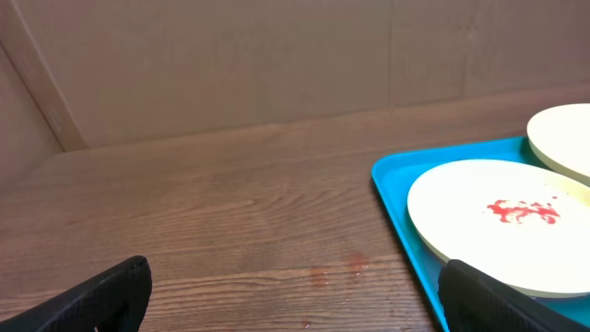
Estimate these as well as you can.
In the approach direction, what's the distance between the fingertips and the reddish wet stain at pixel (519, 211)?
Around 192mm to go.
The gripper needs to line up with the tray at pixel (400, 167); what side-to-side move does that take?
145mm right to line up with the tray.
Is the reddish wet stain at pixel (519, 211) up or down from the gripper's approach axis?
You'd move down.
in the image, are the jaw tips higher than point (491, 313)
Yes.
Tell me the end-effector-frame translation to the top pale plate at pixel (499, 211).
It's 219mm right, 111mm down and 196mm forward.
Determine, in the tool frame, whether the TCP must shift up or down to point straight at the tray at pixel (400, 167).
Move the gripper down.
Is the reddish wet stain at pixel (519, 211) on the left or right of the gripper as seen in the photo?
Right for the reddish wet stain at pixel (519, 211).
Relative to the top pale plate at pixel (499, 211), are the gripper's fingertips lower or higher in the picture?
In the picture, the gripper's fingertips appear lower than the top pale plate at pixel (499, 211).
